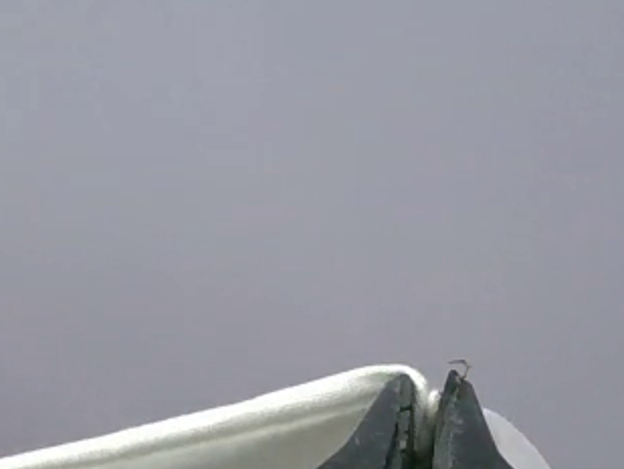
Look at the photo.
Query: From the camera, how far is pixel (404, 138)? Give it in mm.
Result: I'd estimate 692 mm.
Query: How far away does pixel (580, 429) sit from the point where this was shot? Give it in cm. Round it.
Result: It's about 76 cm away.
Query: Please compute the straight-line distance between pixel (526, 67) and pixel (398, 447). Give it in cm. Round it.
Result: That's roughly 59 cm.
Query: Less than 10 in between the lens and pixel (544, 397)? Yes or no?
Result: no
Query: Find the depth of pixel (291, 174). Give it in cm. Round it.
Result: Depth: 73 cm.
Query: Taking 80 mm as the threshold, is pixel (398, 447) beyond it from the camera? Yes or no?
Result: yes
